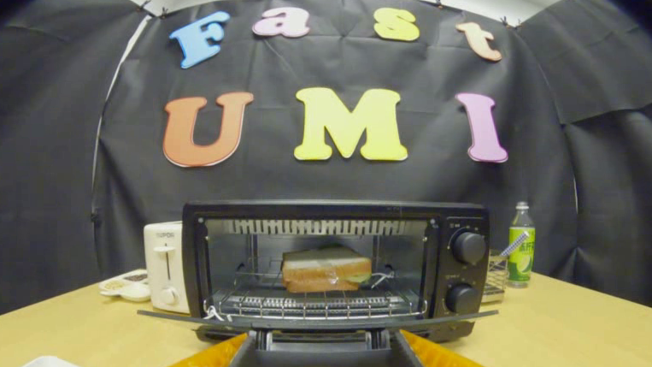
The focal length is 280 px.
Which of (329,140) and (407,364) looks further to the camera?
(329,140)

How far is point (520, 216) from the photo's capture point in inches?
19.83

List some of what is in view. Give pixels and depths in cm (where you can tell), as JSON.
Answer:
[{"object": "black toaster oven", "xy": [454, 219], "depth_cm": 27.1}, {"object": "wire rack", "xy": [495, 279]}, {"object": "table", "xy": [590, 347]}, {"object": "small white dish", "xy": [125, 282], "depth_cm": 44.5}, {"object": "green bottle", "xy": [521, 249]}, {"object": "white toaster", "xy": [163, 266], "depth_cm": 36.0}]

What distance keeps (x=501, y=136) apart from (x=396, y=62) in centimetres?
48.6

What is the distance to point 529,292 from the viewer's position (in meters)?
0.437

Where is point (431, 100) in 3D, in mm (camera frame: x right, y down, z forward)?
(361, -351, 903)

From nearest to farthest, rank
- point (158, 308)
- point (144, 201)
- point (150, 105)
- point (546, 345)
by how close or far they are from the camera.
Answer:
point (546, 345) < point (158, 308) < point (144, 201) < point (150, 105)

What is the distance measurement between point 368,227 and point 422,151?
0.637m

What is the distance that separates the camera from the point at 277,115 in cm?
88.1

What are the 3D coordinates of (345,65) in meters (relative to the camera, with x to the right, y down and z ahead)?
(0.071, -0.509, 0.953)

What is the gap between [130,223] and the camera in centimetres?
75.3

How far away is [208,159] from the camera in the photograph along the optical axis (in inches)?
32.49

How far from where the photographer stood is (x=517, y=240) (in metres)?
0.408

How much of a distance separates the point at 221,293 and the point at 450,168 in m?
0.764

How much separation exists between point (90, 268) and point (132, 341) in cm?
69.9

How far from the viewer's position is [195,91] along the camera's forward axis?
896 mm

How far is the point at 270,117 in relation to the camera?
2.882ft

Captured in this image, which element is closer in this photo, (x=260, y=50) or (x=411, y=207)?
(x=411, y=207)
